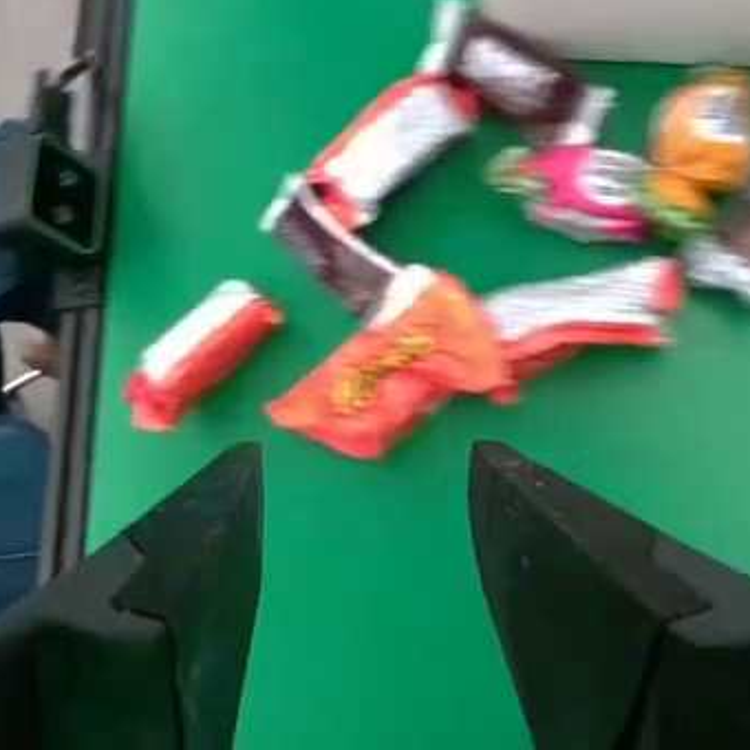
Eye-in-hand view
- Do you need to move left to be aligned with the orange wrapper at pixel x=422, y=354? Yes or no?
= No.
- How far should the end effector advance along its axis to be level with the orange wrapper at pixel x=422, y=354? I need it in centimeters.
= 13.5
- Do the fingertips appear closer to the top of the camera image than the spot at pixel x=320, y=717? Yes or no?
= Yes.
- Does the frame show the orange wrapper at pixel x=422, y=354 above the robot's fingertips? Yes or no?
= Yes.
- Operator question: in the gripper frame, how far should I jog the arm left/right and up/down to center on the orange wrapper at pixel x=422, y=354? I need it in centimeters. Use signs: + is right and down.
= (3.2, 3.1)
